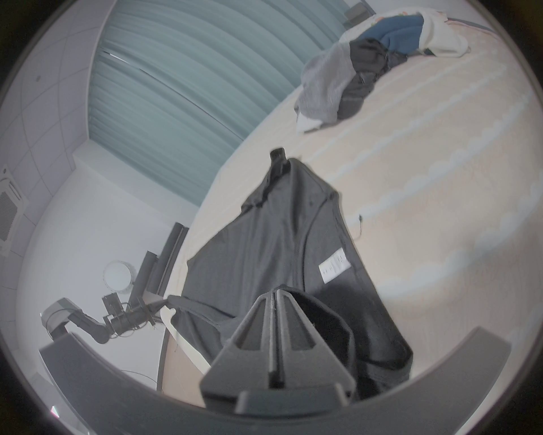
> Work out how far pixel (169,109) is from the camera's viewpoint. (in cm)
120.2 centimeters
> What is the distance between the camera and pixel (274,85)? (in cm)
105.8 centimeters
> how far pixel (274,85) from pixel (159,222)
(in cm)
247.1 centimeters
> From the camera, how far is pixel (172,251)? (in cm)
195.2 centimeters
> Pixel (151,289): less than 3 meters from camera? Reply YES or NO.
YES
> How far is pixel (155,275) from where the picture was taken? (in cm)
165.9 centimeters
